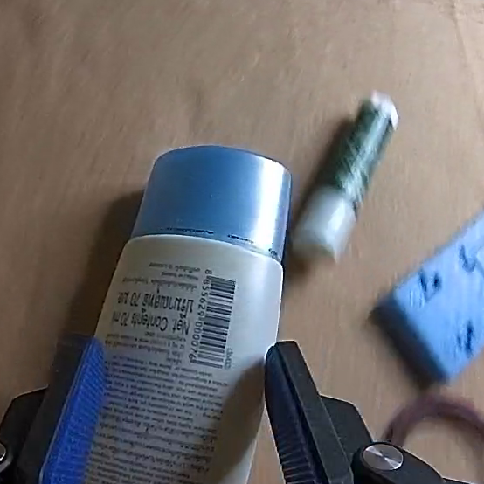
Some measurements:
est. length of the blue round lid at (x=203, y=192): 4.1 cm
